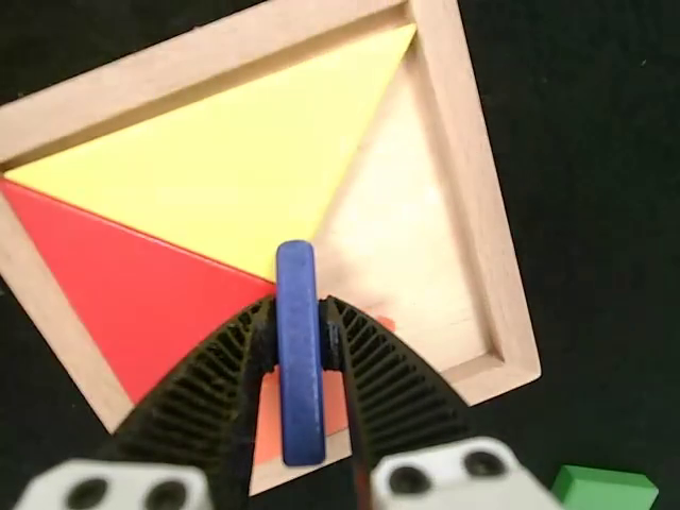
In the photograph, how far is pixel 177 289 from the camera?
127mm

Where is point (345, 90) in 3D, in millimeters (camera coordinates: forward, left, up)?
(119, -3, 39)

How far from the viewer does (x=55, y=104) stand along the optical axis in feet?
0.366

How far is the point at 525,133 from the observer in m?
0.134

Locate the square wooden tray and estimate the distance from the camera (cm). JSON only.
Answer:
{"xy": [468, 159], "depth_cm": 13.1}

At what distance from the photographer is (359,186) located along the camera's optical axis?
130 millimetres

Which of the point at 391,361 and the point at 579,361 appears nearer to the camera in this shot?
the point at 391,361

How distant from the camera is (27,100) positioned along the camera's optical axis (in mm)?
111

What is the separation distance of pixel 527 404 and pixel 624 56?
0.110 meters

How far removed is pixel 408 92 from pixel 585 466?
0.487 ft

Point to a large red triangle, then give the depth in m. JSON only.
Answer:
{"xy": [117, 276], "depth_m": 0.124}

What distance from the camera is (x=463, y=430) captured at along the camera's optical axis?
0.086 m

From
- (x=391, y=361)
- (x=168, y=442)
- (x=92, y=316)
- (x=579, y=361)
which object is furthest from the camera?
(x=579, y=361)

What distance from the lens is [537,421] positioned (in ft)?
0.543

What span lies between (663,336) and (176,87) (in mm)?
170

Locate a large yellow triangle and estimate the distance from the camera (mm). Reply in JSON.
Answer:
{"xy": [233, 171], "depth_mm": 122}

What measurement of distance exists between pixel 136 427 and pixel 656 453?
0.611ft

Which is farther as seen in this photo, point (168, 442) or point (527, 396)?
point (527, 396)

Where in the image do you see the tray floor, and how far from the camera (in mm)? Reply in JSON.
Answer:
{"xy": [403, 243], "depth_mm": 137}

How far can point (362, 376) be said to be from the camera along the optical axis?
100 millimetres

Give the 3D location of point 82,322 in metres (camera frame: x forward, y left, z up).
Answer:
(0.127, 0.066, -0.020)
